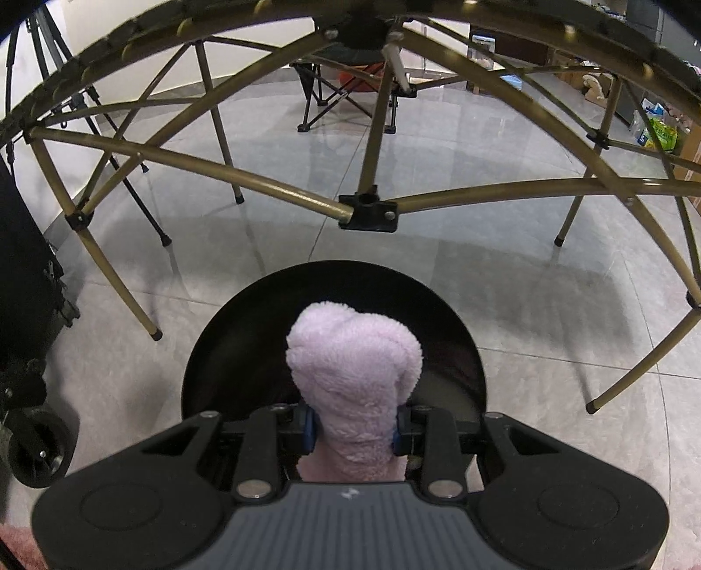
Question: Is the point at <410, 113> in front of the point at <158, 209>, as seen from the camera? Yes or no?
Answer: no

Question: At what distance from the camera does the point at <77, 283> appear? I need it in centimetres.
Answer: That's 65 cm.

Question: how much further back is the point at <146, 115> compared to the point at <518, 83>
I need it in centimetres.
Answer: The point at <146, 115> is farther by 28 cm.

